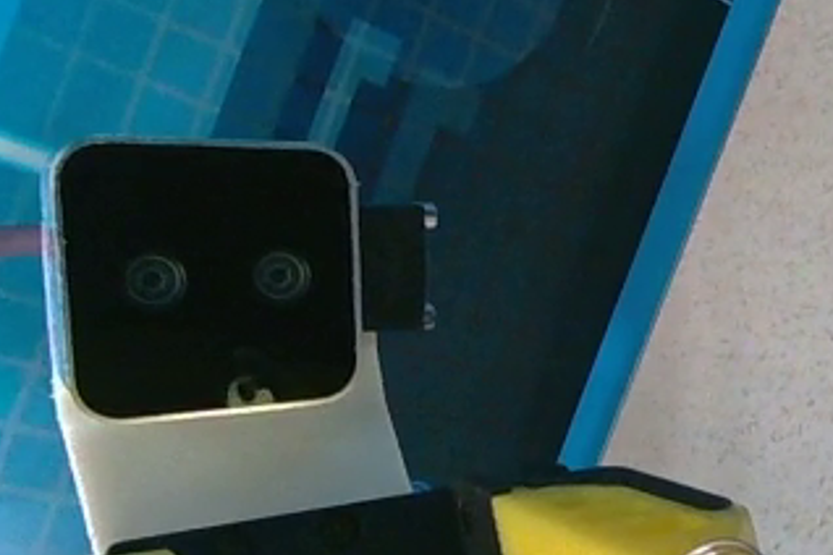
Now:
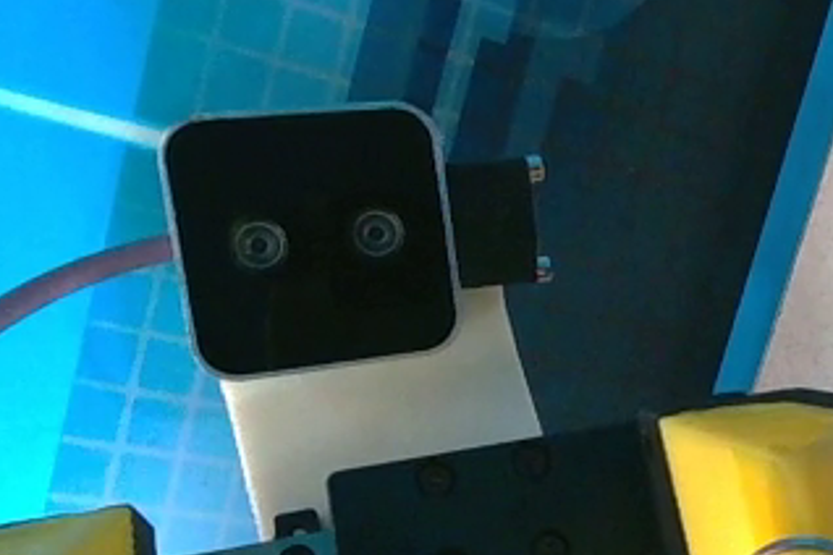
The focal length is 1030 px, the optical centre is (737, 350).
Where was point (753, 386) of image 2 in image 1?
[603, 444]
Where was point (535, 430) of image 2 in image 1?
moved
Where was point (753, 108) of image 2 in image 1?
[621, 171]
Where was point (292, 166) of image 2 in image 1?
moved
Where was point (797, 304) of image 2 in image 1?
[657, 363]
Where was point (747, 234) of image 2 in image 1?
[608, 291]
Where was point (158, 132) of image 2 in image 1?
[2, 140]
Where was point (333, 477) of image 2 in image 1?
moved
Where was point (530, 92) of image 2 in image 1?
[405, 137]
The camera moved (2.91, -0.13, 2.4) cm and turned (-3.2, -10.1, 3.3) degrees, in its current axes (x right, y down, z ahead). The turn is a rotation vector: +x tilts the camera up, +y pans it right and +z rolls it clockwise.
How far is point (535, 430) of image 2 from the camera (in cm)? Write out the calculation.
Same point in image 1: it moved, so can't triangulate
Estimated depth ≈ 18.2 cm
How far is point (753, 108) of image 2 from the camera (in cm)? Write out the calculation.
Same point in image 1: (621, 171)
Lens distortion: small
Without the rotation = (621, 171) rotated by (3.2, 10.1, -3.3) degrees = (791, 114)
Disparity in x = 791 − 753 = 38 px
Pixels from centre = 791 − 737 = 54 px
Depth = (focal length × move right − pixels from centre × move ahead) ÷ disparity = (1030 × 2.91 − 54 × 2.4) ÷ 38 = (2997.3 − 129.6) ÷ 38 = 2867.7 ÷ 38 = 75.5 cm
